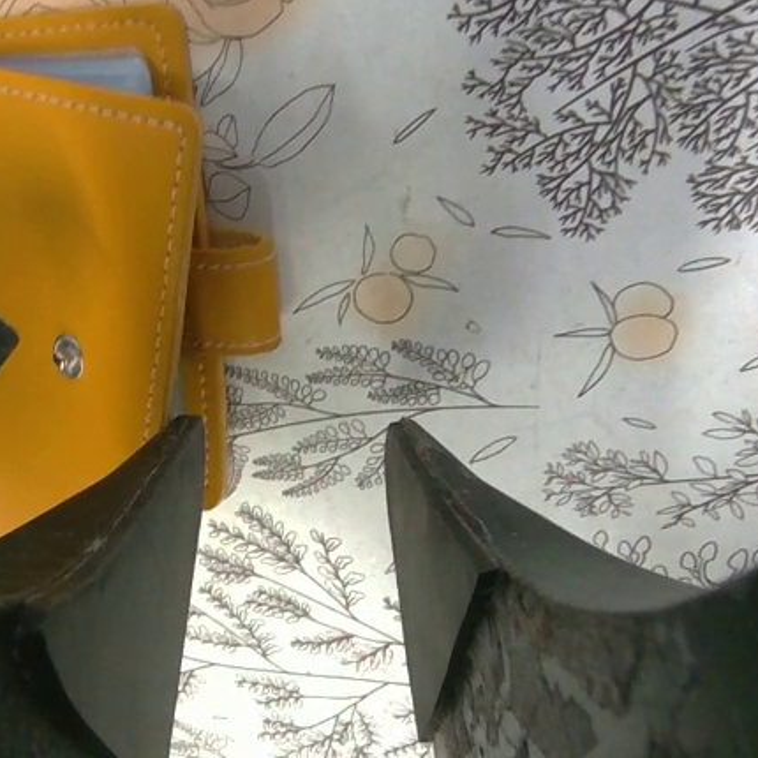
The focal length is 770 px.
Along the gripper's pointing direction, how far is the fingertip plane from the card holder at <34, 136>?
0.03 m
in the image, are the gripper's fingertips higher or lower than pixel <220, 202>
lower
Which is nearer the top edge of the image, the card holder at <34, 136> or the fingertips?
the card holder at <34, 136>
